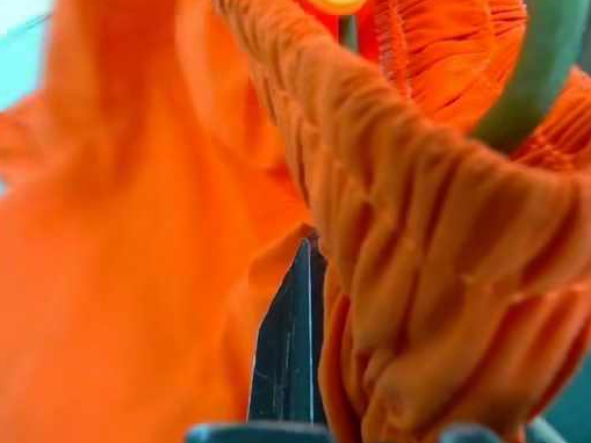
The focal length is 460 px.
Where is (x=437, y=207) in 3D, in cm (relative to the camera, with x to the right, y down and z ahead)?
(1.9, -0.2, 5.9)

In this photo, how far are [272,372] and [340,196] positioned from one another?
0.030m

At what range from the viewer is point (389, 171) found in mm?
62

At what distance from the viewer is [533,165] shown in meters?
0.077

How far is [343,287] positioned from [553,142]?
44 mm

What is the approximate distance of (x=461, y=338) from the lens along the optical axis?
6.2cm

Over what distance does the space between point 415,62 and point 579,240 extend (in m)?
0.071

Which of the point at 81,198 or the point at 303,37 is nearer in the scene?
the point at 303,37

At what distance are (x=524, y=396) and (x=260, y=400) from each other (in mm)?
38

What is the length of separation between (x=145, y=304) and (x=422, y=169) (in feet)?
0.596

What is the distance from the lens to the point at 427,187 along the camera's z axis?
0.195ft

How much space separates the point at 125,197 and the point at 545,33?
212 millimetres

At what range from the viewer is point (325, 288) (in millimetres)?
78

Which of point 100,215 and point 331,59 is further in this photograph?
point 100,215

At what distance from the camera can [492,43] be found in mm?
106

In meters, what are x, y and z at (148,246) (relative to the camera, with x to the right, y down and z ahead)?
(-0.072, 0.012, 0.227)

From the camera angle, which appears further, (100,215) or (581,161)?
(100,215)

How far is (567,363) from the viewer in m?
0.064

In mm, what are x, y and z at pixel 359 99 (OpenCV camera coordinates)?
(9, -18, 65)

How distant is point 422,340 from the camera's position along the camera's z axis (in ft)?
0.215

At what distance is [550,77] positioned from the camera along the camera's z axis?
0.070m
